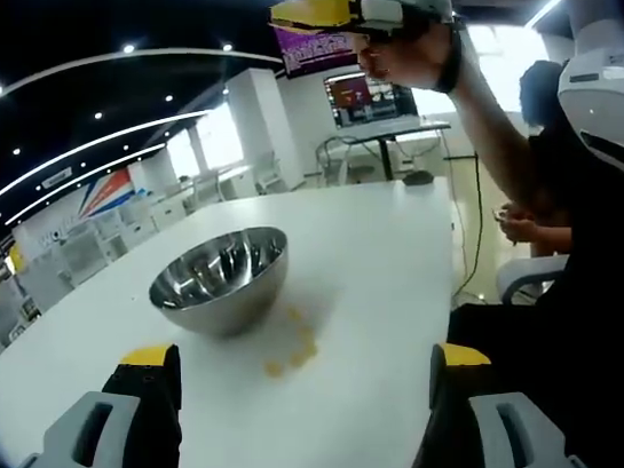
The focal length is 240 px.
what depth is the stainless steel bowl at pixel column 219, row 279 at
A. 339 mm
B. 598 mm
A
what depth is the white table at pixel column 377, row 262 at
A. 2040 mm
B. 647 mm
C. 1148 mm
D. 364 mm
D
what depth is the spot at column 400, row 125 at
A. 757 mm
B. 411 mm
A
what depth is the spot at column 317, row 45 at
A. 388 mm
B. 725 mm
B
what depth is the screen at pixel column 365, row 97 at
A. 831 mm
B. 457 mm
A
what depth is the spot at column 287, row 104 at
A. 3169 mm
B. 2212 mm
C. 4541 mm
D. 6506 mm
C
